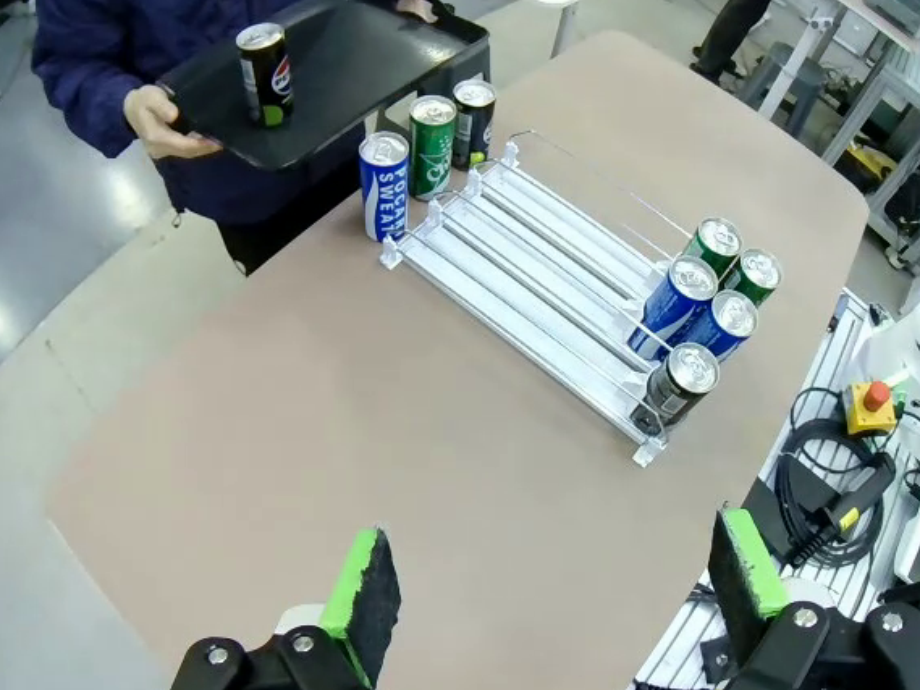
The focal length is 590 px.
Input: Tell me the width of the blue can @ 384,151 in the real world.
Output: That'd be about 4.7 centimeters.
